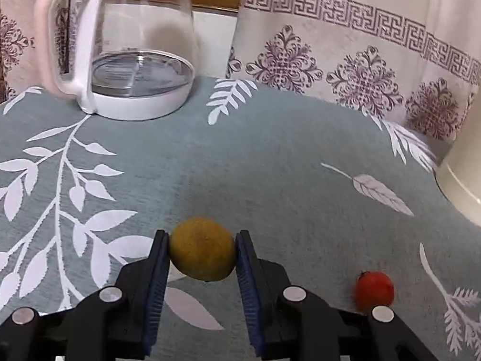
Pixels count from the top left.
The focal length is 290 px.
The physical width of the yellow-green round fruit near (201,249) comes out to 2.6cm.
